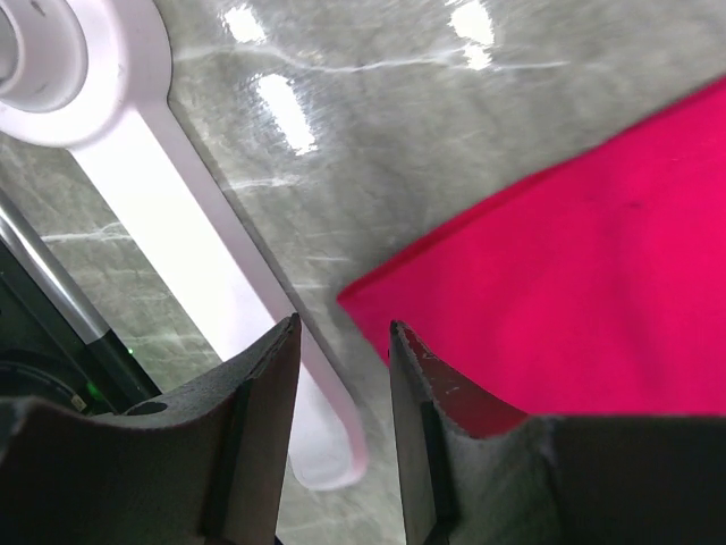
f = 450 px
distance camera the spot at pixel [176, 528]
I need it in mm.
Approximately 61 mm.
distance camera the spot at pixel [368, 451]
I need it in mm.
Approximately 210 mm.
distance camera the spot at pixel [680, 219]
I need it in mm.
Approximately 153 mm.
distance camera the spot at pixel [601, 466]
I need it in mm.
Approximately 31 mm.
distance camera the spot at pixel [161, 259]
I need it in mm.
Approximately 155 mm.
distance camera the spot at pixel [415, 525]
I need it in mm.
Approximately 80 mm.
